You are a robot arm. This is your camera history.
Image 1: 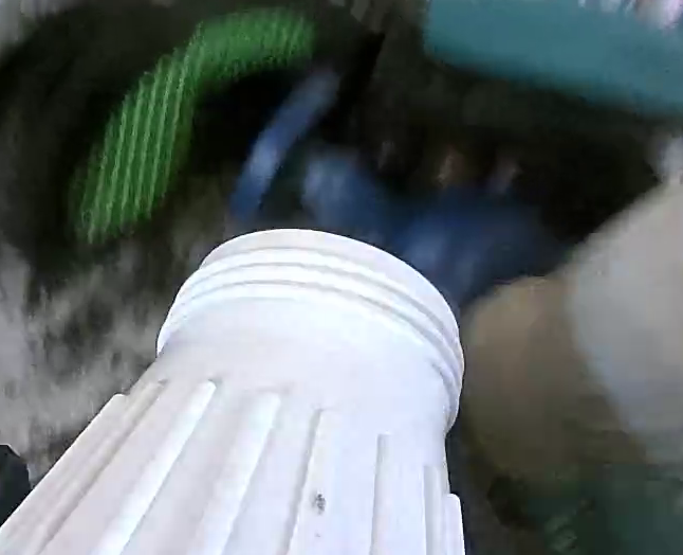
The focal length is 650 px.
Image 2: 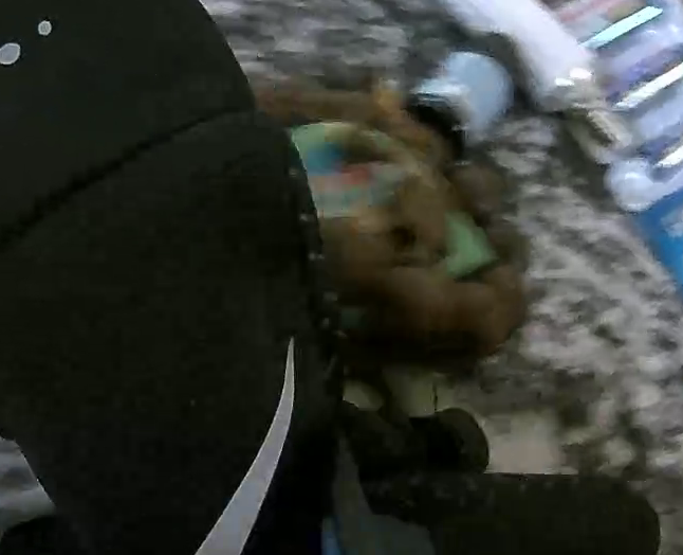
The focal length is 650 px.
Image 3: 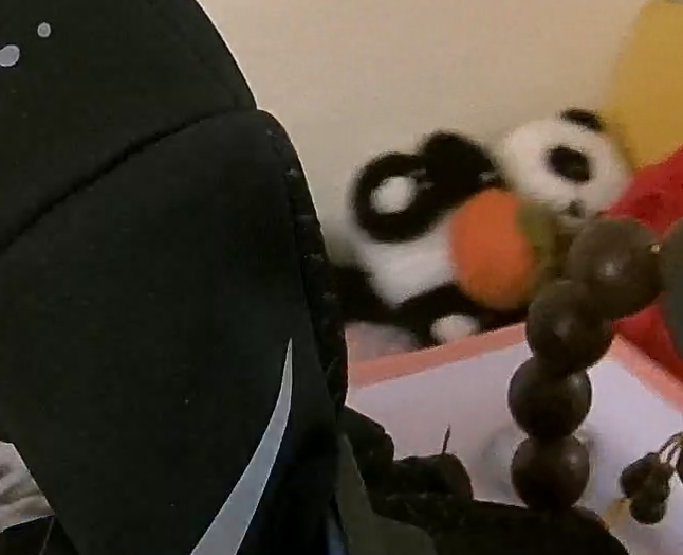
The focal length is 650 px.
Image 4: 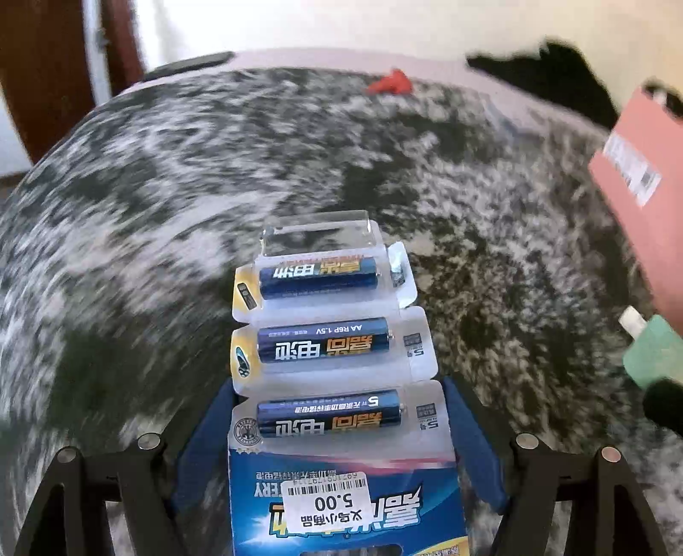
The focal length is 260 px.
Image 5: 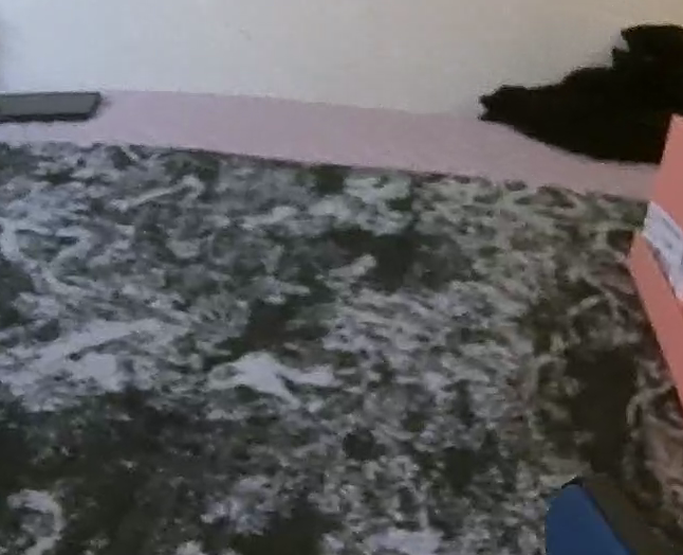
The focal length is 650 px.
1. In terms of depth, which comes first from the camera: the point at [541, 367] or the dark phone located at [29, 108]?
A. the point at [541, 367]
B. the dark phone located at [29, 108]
A
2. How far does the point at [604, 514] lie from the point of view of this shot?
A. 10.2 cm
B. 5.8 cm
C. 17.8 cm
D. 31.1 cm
A
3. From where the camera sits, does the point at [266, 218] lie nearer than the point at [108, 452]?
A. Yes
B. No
B
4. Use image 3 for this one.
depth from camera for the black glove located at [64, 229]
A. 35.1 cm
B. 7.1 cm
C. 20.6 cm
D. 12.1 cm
B
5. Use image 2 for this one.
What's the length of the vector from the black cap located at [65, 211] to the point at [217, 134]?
2.0 cm.
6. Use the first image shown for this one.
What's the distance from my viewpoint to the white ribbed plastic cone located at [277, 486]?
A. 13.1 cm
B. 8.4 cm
B
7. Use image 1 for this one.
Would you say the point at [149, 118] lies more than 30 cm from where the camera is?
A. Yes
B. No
B
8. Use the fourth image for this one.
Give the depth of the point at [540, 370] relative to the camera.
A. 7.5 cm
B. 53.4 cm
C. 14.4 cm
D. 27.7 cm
C
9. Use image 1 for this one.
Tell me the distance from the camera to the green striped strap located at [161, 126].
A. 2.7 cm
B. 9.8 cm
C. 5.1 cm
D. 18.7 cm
D
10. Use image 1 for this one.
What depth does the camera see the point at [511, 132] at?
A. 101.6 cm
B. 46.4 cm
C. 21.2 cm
C
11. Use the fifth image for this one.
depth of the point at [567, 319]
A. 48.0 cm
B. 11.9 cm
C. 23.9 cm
A
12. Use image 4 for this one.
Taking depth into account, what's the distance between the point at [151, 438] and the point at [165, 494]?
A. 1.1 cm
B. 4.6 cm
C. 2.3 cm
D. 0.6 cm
C
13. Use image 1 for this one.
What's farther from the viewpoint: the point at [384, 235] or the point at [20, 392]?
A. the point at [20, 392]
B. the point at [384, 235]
B
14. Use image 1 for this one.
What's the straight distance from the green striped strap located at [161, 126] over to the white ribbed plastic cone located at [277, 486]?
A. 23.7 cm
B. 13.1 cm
B
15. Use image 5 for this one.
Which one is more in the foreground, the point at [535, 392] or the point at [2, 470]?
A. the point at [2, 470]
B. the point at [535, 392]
A
